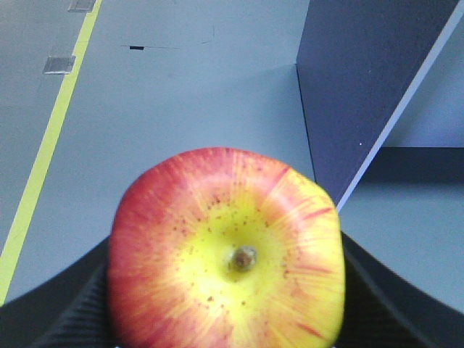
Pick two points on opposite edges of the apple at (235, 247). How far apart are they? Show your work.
Physical size ≈ 6.4 cm
Endpoints: (109, 247), (341, 247)
Apparent size = 341 − 109 = 232 px
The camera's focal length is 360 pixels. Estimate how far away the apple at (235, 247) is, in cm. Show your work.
Distance from the camera = focal length × physical size / apparent size = 360 × 6.4 / 232 = 9.9 cm
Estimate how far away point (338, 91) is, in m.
1.043
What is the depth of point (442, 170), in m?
1.302
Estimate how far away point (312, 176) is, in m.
1.223
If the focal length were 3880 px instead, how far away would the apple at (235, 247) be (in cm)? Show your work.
Distance from the camera = focal length × physical size / apparent size = 3880 × 6.4 / 232 = 107.0 cm
